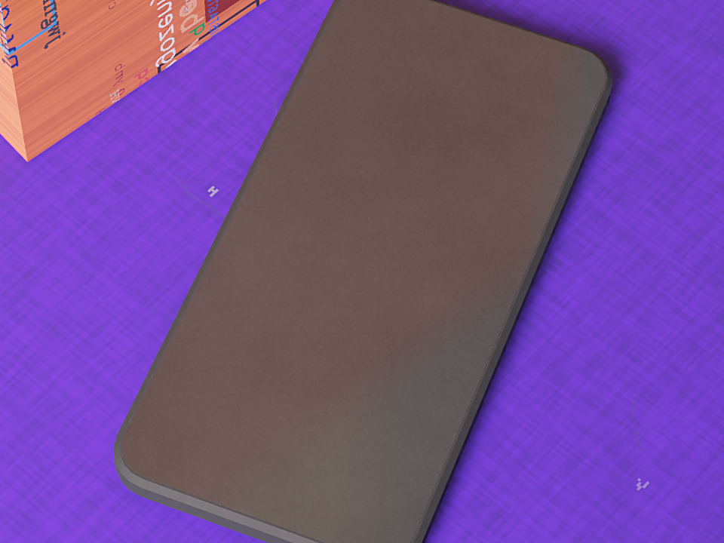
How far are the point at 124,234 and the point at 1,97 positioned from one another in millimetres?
45

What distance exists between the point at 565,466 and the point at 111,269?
0.12 meters

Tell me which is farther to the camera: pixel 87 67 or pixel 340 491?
pixel 87 67

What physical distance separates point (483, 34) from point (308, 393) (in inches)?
4.48

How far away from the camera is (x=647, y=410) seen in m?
0.63

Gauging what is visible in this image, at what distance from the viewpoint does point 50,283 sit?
0.64m

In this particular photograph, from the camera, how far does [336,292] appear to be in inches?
24.95

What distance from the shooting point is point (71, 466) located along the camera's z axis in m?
0.62

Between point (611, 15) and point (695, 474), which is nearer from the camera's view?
point (695, 474)

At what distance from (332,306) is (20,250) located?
0.08m

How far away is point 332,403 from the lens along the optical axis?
2.027ft

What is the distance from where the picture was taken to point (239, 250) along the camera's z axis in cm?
64.0

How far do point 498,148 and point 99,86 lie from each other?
101 mm

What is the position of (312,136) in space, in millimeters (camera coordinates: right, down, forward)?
(-12, -34, 657)

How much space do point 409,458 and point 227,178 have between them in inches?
3.73

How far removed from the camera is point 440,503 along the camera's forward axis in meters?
0.61

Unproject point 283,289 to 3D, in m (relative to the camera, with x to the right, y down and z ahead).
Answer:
(-0.019, 0.004, 0.634)

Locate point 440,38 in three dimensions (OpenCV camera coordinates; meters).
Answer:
(0.020, -0.060, 0.674)

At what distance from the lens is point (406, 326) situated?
62.9 centimetres

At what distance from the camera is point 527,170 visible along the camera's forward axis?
0.65 metres
